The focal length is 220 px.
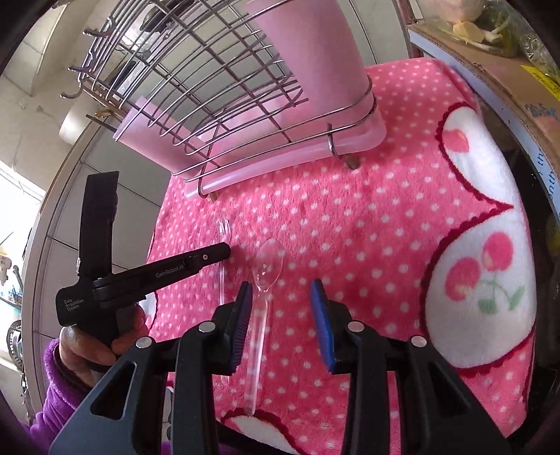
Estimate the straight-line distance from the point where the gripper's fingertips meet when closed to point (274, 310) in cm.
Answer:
6.5

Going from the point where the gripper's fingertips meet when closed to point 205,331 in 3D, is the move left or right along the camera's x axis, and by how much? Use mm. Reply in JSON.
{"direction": "left", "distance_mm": 31}

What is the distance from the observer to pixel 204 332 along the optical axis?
75mm

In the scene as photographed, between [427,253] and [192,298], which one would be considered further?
[192,298]

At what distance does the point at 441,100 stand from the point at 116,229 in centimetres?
107.0

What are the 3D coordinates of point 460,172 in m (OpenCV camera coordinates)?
(0.156, -0.050, 0.134)

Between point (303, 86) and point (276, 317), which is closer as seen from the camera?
point (303, 86)

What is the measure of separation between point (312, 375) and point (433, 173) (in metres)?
0.20

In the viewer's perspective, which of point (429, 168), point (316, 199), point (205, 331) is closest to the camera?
point (205, 331)

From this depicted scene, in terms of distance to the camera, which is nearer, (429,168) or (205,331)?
(205,331)

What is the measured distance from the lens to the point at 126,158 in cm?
82.3

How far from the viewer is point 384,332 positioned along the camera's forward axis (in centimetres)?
13.1

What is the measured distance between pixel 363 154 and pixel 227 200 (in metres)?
0.18

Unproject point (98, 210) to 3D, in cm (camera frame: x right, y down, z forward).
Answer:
(-13.4, -1.5, 11.7)

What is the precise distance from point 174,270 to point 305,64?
0.18m

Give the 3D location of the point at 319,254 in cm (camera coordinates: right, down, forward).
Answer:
(3.2, 2.0, 18.1)

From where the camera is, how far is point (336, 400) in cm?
12.5

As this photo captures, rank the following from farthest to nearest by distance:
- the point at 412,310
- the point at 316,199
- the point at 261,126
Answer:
the point at 261,126, the point at 316,199, the point at 412,310

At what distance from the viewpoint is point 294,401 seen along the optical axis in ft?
0.46

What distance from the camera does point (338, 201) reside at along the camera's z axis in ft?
0.63

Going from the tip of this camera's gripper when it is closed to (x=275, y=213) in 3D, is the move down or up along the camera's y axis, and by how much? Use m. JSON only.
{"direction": "up", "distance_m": 0.055}

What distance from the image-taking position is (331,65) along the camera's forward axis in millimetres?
112

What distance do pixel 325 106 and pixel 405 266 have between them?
139 millimetres

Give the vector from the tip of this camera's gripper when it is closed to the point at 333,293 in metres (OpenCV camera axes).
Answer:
(0.041, 0.014, 0.036)

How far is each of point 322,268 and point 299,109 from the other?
0.553ft

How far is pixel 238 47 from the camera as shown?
61.1 centimetres

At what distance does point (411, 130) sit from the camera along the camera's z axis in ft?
0.56
